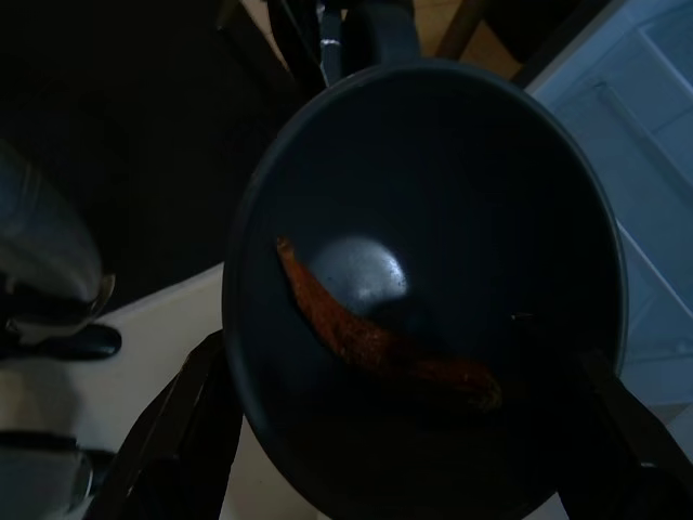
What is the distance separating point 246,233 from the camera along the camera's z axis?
80 millimetres

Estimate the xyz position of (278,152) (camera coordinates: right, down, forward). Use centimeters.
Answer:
(-1.3, -1.9, 8.4)

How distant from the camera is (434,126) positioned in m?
0.122

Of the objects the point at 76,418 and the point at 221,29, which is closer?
the point at 76,418

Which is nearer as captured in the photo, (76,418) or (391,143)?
(391,143)

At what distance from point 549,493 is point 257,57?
1.050 meters

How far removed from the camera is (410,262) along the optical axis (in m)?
0.161

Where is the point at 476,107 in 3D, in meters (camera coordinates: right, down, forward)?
(0.032, -0.037, 0.110)

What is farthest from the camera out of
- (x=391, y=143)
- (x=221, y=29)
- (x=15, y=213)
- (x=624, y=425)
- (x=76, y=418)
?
(x=221, y=29)

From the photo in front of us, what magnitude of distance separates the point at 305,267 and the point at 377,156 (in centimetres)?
4.2

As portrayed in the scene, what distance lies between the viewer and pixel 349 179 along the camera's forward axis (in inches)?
5.51

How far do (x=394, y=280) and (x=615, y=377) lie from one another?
0.290ft

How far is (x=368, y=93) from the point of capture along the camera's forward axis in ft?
0.322

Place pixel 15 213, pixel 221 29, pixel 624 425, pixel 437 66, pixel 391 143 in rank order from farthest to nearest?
pixel 221 29 → pixel 15 213 → pixel 391 143 → pixel 437 66 → pixel 624 425

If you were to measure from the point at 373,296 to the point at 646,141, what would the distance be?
349 millimetres

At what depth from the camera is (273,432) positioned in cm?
7.9

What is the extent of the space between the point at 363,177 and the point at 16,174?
33.9cm

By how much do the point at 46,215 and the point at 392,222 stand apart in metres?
0.362

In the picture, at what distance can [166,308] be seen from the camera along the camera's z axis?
2.660 feet

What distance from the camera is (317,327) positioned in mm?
140

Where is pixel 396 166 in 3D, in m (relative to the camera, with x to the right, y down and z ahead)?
(0.015, -0.028, 0.141)

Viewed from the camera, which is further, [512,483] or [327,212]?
[327,212]

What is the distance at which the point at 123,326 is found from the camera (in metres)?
0.776
